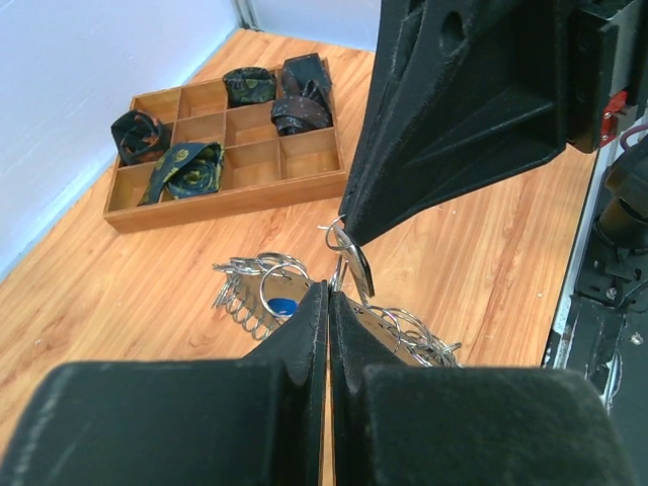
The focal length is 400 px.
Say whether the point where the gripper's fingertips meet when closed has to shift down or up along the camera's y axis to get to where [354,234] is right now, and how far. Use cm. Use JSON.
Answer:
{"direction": "up", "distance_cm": 2.3}

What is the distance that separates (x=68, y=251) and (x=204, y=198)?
9.39 inches

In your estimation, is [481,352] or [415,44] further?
[481,352]

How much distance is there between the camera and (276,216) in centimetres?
56.6

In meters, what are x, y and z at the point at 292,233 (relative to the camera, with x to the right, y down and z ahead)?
(-0.053, -0.018, 0.548)

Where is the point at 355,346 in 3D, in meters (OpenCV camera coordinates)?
(0.006, 0.023, 0.089)

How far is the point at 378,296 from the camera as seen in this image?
0.482 m

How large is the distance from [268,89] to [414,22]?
21.60 inches

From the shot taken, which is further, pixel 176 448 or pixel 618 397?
pixel 618 397

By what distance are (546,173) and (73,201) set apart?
0.726 meters

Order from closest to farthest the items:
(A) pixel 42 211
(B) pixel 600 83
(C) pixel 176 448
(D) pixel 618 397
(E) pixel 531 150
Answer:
(C) pixel 176 448, (B) pixel 600 83, (E) pixel 531 150, (D) pixel 618 397, (A) pixel 42 211

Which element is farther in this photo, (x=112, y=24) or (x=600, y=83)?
(x=112, y=24)

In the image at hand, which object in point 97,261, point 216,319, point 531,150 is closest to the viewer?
point 531,150

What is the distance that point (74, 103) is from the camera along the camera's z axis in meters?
0.616

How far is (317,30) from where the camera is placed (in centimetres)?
81.0

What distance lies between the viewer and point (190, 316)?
0.506 meters

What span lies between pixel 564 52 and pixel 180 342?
1.606 ft

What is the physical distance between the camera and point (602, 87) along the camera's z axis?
4.17 inches

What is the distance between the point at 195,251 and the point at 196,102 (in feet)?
0.971

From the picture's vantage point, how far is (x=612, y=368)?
40.1 cm

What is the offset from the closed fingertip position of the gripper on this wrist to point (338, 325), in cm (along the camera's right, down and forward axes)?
(0.3, 0.2, -4.7)

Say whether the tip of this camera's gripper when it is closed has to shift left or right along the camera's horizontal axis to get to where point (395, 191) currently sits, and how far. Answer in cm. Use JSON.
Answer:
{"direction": "right", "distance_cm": 2.3}

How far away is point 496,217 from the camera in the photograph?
0.513 m

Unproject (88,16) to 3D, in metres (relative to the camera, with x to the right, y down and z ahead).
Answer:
(-0.367, -0.349, 0.594)

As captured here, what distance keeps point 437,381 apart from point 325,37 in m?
0.902

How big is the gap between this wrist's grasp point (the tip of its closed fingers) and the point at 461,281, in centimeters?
36.3

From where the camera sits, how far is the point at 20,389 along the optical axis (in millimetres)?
488
